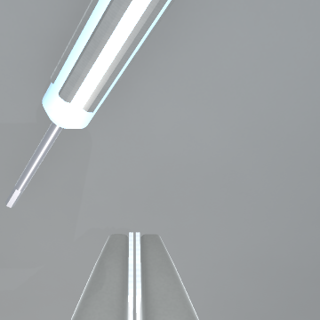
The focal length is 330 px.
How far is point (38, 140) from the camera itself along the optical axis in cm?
10.8

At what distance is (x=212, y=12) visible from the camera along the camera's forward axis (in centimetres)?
8.6

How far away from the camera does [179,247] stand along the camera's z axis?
14.4 centimetres

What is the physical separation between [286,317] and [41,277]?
0.416ft

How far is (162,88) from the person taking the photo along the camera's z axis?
0.099 meters

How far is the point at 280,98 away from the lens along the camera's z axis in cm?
10.2

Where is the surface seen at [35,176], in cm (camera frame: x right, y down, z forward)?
(-4.5, 0.6, 11.7)

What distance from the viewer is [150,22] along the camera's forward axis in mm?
74

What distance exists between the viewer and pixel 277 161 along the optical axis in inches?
4.60

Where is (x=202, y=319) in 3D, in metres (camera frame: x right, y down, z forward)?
(0.022, 0.085, 0.181)

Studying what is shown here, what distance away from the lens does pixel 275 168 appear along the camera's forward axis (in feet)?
0.390

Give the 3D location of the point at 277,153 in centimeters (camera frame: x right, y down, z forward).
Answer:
(3.8, -0.2, 11.5)

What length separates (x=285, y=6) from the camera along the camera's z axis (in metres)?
0.087
